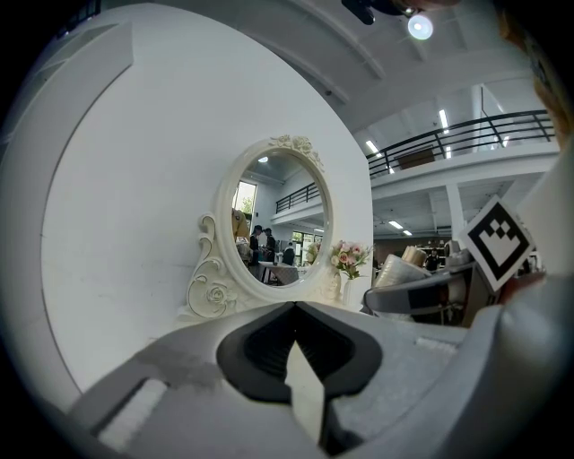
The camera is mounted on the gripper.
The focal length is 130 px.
In terms of distance to the camera, between the spot at pixel (178, 322) and the spot at pixel (309, 213) the larger belongs to the spot at pixel (309, 213).
A straight line from the spot at pixel (194, 220) to the spot at pixel (178, 322) would be 30 cm long.
The distance from the spot at pixel (397, 169) to the spot at pixel (343, 225) is 331 cm.
Of the spot at pixel (395, 173) and the spot at pixel (343, 225), the more remote from the camera is the spot at pixel (395, 173).
Checking the spot at pixel (194, 220) against the spot at pixel (397, 169), the one with less depth is the spot at pixel (194, 220).
From the viewpoint of this photo, the spot at pixel (231, 246) is 38 cm away.
Measured in 3D, the distance from the spot at pixel (395, 173) to the spot at pixel (309, 213) is 290 cm.
